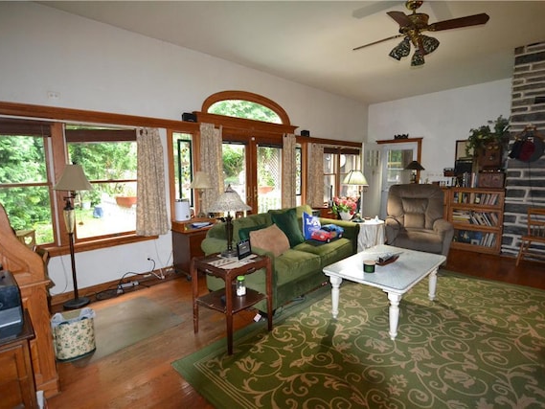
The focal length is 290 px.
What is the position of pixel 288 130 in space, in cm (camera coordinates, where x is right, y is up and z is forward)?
(31, 136, 532)

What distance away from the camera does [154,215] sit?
3806 millimetres

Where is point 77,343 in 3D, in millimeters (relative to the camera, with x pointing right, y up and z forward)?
(-1511, -1077, 2325)

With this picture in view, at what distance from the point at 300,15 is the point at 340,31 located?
619 millimetres

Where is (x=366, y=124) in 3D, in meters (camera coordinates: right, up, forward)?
(2.41, 2.06, 7.32)

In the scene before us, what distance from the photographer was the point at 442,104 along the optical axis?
19.9 ft

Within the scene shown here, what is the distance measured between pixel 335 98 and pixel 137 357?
592 cm

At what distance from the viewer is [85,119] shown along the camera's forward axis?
3269 mm

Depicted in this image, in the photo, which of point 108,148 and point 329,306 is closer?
point 329,306

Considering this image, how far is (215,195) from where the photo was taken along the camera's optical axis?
434 centimetres

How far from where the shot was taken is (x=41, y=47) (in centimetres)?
299

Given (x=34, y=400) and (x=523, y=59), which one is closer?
(x=34, y=400)

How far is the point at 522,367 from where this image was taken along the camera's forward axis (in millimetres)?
2052

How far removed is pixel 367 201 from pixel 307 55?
3877 mm

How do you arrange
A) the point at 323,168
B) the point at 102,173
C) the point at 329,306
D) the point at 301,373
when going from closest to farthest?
1. the point at 301,373
2. the point at 329,306
3. the point at 102,173
4. the point at 323,168

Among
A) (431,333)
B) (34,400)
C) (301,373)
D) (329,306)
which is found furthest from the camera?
(329,306)

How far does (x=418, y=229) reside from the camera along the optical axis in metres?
4.42

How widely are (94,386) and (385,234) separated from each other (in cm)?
389

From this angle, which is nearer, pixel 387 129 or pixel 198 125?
pixel 198 125

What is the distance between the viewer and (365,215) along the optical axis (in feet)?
22.6

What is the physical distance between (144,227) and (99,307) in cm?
103

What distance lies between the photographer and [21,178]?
10.2 feet

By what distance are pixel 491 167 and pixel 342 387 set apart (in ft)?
16.4
